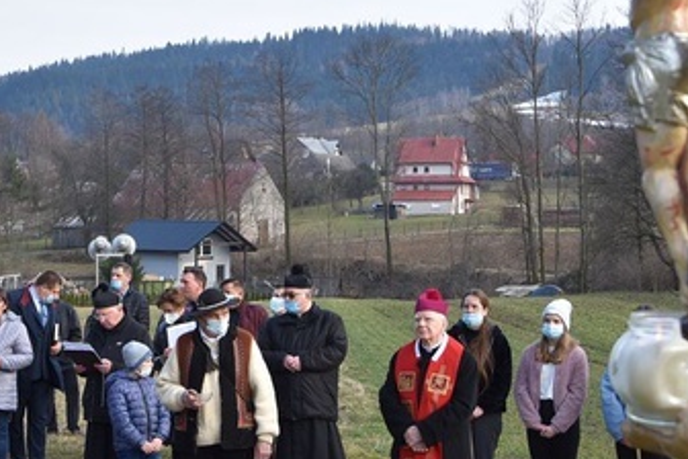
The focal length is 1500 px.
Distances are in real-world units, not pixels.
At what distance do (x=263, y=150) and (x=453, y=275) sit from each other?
19266mm

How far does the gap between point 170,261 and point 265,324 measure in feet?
168

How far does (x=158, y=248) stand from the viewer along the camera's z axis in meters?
61.6

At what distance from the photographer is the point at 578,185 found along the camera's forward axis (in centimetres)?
5908

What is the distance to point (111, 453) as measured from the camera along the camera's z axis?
1164 cm

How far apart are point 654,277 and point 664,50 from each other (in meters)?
48.2

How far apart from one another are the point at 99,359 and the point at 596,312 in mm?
26513

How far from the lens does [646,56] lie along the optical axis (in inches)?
125

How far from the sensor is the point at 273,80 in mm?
71758

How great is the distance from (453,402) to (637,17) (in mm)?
6242

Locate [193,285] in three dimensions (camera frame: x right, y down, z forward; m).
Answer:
(-1.30, 0.49, 12.96)

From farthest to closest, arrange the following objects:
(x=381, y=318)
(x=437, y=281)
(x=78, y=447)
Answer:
1. (x=437, y=281)
2. (x=381, y=318)
3. (x=78, y=447)

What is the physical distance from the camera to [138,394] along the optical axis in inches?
425

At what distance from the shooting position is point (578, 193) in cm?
5862

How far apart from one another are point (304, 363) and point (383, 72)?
2367 inches

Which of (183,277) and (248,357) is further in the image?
(183,277)

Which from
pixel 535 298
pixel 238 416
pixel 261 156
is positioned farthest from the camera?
pixel 261 156

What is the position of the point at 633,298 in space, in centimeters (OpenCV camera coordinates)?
(805, 189, 4311)

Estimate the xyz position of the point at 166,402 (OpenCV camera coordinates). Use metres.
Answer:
(-1.17, 1.14, 9.92)

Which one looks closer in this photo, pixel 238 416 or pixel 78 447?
pixel 238 416

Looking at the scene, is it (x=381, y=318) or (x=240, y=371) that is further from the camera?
(x=381, y=318)

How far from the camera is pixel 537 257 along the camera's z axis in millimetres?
61227

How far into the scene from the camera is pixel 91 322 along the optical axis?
13.0 metres
